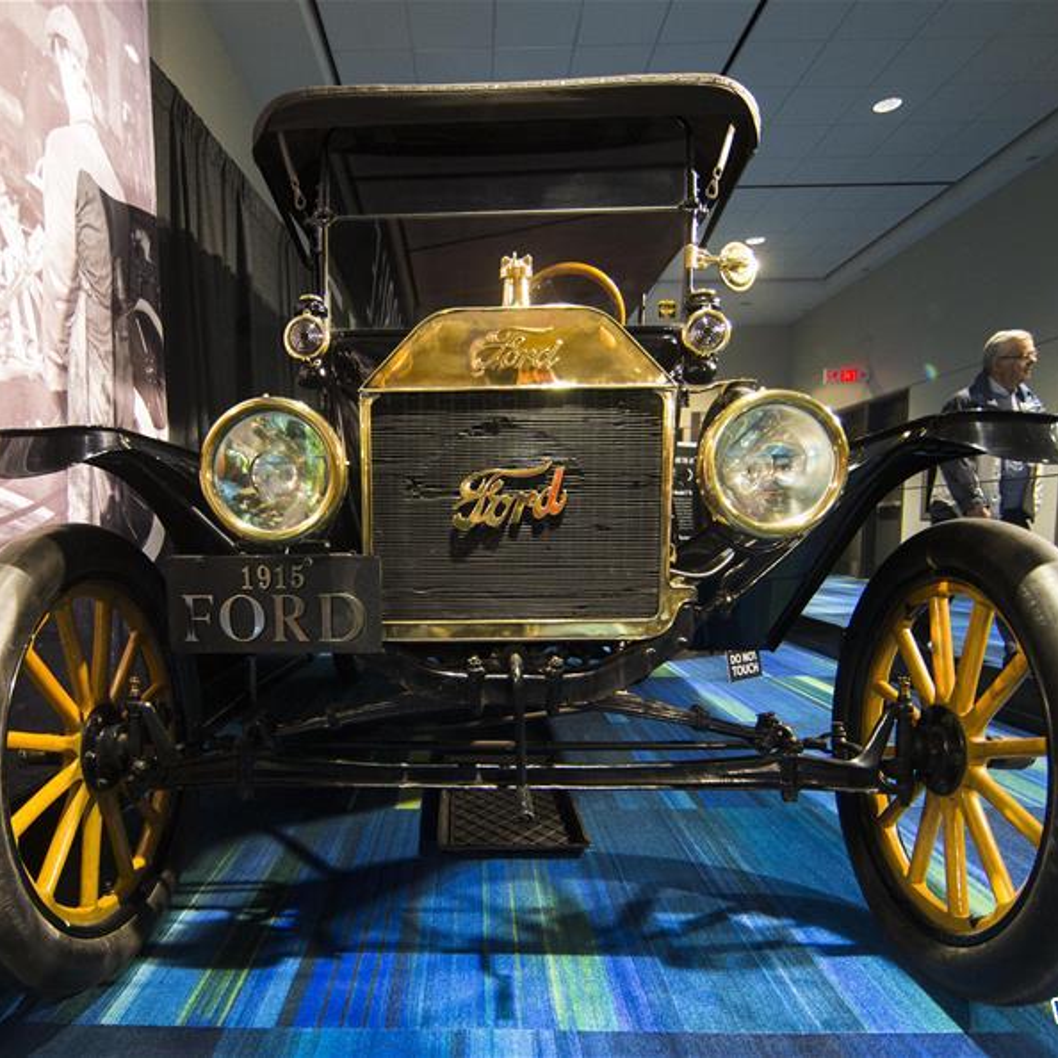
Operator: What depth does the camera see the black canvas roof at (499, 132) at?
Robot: 177cm
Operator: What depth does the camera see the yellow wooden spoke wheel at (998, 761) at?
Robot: 128cm
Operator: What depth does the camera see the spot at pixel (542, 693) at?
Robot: 141cm
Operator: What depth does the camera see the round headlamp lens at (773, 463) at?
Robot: 134cm
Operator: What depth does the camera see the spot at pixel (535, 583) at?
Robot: 140cm
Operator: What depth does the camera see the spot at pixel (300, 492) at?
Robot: 133cm
